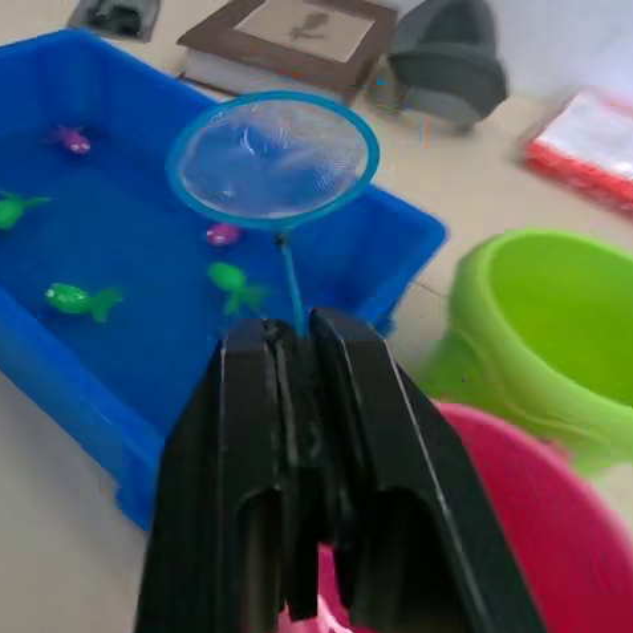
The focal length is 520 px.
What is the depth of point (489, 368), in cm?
21.5
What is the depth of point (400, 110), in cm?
51.5
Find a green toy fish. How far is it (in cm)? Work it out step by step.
Location: (224, 275)
Edges: (207, 271), (258, 311)
Size in pixels = √((258 - 207)² + (311 - 271)²) = 65 px
Physical size ≈ 3.8 cm
Distance = focal length · physical size / size in pixels = 520 · 3.8 / 65 = 30.4 cm
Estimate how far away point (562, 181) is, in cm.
47.3
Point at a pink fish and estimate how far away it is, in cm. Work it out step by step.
Location: (220, 235)
Edges: (206, 234), (239, 234)
Size in pixels = 239 - 206 = 33 px
Physical size ≈ 2.1 cm
Distance = focal length · physical size / size in pixels = 520 · 2.1 / 33 = 33.1 cm
